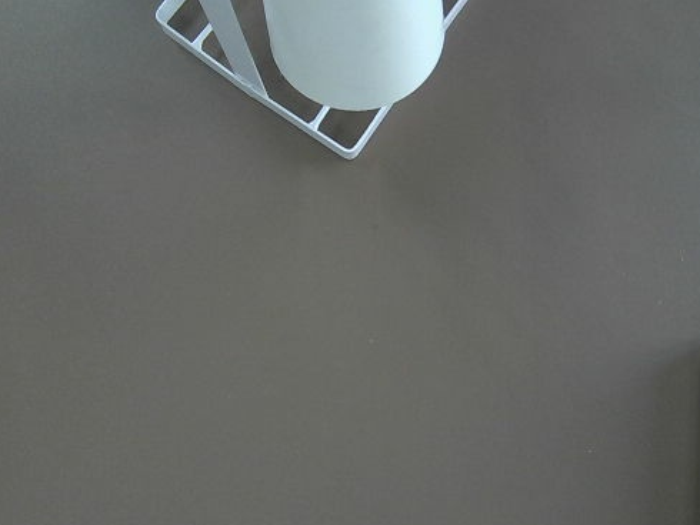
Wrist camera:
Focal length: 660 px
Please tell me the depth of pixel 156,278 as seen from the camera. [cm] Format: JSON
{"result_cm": 35.9}
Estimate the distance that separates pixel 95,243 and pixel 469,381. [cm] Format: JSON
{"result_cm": 21.2}
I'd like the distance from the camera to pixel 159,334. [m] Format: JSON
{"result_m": 0.355}
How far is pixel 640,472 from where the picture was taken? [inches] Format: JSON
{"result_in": 13.4}
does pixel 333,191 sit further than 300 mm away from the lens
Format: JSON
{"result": true}
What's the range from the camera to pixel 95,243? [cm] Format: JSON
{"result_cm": 36.2}
